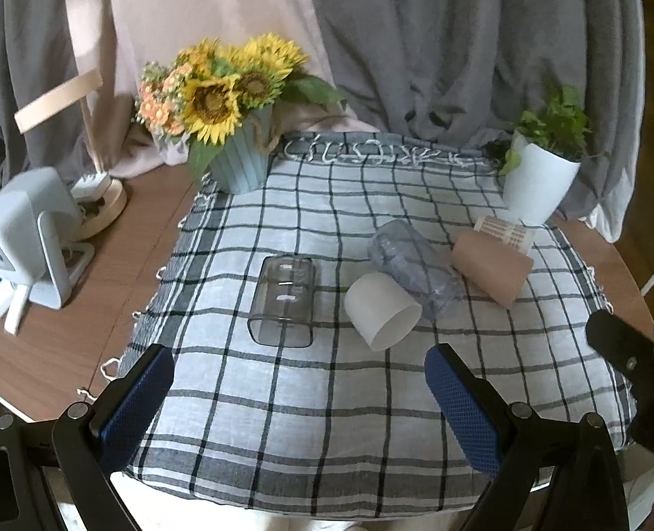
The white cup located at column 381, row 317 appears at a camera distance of 0.290 metres.
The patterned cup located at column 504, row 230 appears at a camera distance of 0.391 metres.
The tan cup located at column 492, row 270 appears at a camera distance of 0.348 metres.
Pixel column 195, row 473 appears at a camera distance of 0.226 metres.
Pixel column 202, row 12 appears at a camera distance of 0.379 metres.
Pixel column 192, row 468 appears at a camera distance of 0.230 metres.
